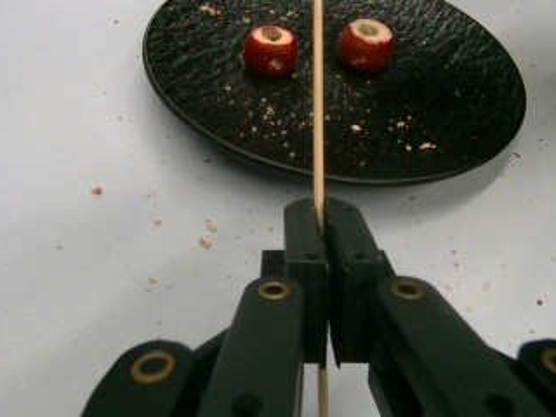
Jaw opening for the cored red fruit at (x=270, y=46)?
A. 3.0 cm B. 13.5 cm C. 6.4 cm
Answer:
A.
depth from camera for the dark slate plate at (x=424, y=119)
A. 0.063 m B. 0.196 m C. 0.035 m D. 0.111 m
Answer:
B.
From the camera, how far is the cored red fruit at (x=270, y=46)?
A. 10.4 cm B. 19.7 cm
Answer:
B.
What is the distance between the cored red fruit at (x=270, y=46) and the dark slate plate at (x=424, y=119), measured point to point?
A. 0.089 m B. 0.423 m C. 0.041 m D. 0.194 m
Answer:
A.
